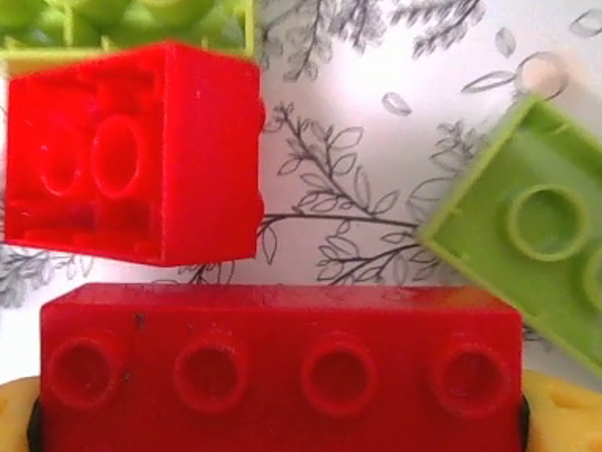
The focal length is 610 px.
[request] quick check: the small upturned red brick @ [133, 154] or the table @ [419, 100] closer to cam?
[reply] The small upturned red brick.
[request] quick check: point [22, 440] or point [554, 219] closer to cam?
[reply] Point [22, 440].
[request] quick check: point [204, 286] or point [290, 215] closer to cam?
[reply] Point [204, 286].
